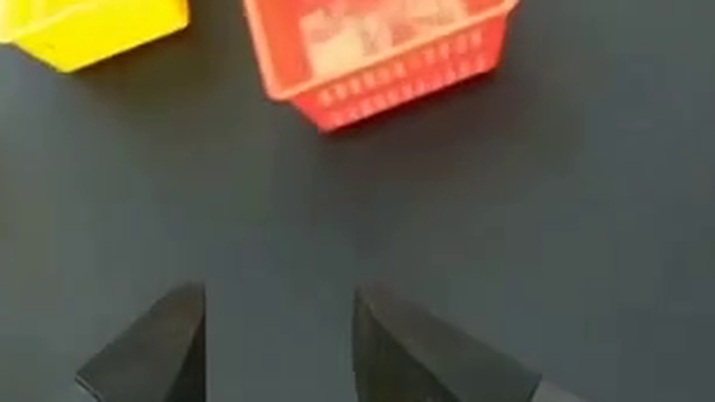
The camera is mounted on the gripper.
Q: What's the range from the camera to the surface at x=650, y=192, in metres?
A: 0.318m
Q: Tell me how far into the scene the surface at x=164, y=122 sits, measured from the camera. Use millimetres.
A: 415mm
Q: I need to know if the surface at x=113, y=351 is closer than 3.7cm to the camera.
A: no
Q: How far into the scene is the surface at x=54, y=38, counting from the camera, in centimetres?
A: 42.0cm
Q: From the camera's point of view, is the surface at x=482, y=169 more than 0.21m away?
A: yes
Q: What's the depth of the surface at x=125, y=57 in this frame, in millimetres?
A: 446mm
